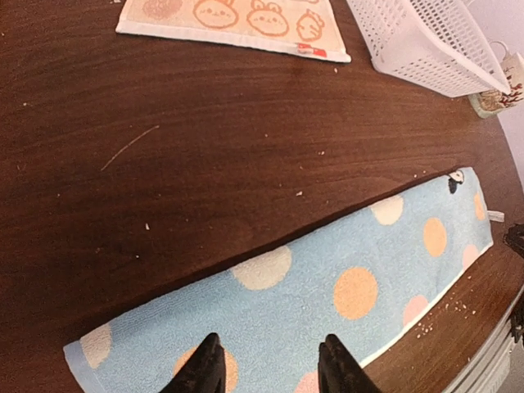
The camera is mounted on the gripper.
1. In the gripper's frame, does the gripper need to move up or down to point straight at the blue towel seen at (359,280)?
down
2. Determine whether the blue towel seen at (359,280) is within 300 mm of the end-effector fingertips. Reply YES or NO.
YES
